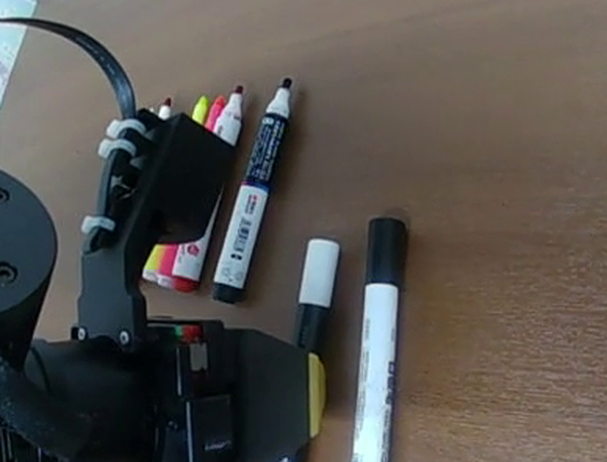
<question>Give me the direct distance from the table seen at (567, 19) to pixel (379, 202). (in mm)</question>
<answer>130 millimeters</answer>
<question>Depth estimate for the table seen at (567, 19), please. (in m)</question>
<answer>0.280 meters</answer>
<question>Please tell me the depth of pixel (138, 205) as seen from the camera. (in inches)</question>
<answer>9.6 inches</answer>
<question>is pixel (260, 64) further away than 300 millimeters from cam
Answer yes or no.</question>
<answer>yes</answer>
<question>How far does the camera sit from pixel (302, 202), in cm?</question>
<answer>34.9 centimeters</answer>
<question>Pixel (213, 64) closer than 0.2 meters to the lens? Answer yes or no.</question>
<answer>no</answer>
